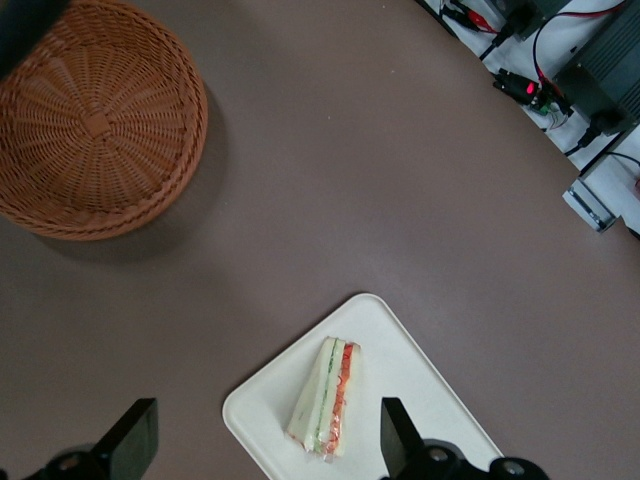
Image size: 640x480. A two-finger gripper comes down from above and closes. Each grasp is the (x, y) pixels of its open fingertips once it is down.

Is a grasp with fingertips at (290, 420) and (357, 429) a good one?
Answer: Yes

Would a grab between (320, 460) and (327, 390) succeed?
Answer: No

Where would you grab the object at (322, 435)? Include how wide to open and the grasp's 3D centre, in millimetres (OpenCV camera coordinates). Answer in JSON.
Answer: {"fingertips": [[293, 400], [361, 404]], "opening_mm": 88, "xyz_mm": [6, 201, 496]}

